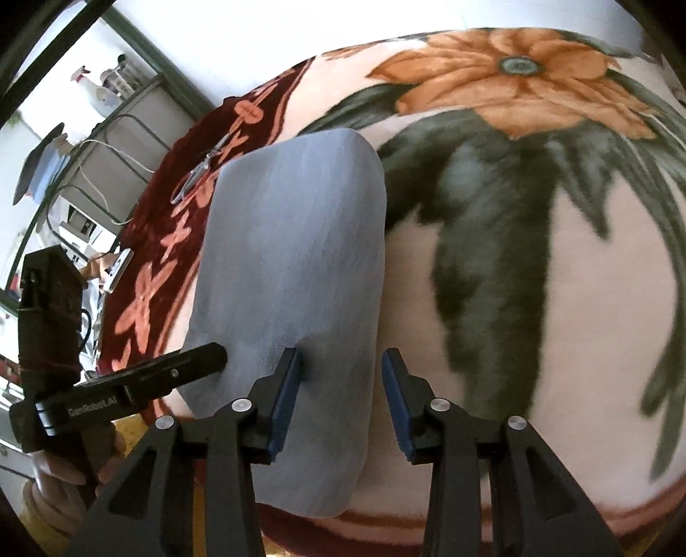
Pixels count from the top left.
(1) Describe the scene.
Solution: A smooth gray item with rounded corners lies on a blanket with a large orange flower, dark green leaves and a dark red border. Black gripper fingers reach in from the bottom. A cluttered shelf area with a spray bottle and cables is visible at the upper left.
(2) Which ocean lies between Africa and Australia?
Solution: The Indian Ocean
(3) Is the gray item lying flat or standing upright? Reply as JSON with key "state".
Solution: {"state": "lying flat"}
(4) Estimate depth: the point at pixel (296,239). Roughly is fine. Reply in plain English.
Solution: The camera's distance to the point at pixel (296,239) comes out to 5 inches.
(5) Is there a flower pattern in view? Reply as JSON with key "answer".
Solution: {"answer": "yes"}
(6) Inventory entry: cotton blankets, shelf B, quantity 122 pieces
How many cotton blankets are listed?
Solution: 122 pieces
